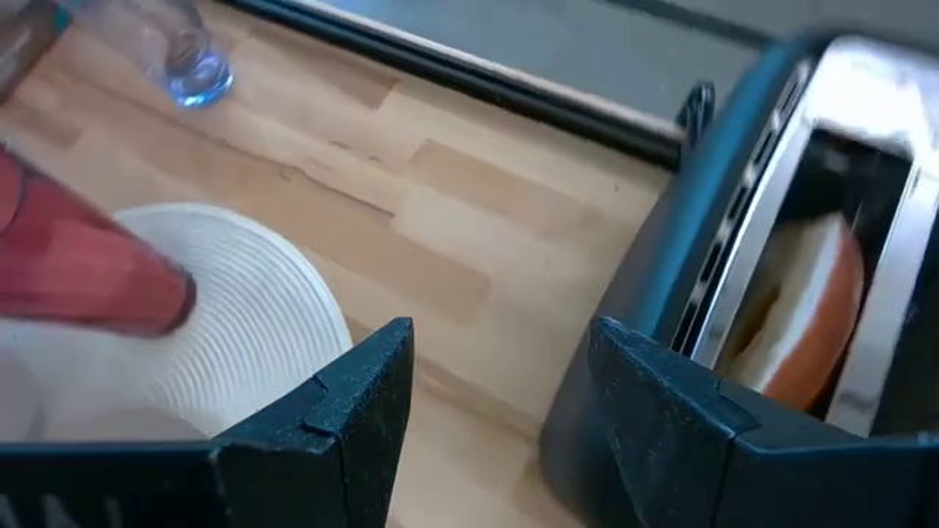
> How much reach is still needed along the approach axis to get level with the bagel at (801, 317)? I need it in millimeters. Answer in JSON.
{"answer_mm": 40}
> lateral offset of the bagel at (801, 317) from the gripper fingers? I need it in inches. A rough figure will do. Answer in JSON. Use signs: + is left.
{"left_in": -4}
